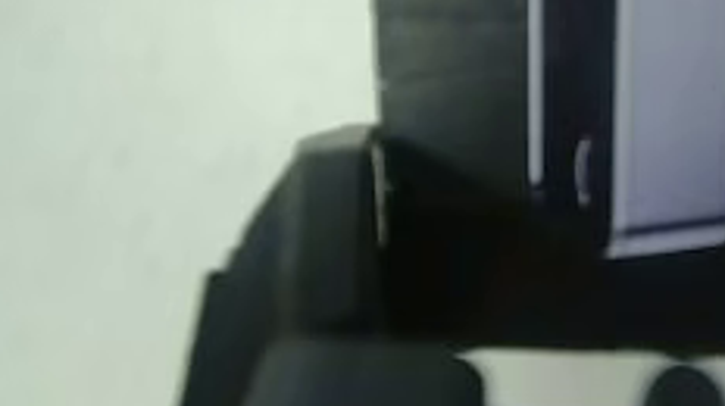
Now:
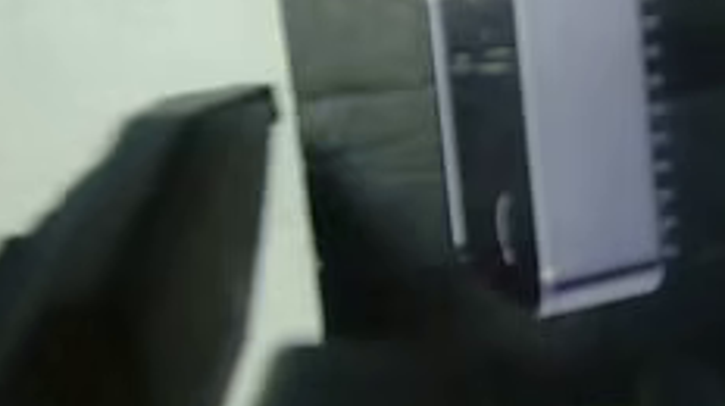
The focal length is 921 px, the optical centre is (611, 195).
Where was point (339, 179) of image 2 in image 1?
moved
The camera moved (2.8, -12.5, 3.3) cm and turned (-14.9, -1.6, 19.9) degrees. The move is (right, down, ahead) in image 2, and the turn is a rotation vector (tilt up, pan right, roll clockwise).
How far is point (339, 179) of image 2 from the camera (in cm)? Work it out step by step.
Same point in image 1: it moved, so can't triangulate
Depth by eye ≈ 9.5 cm
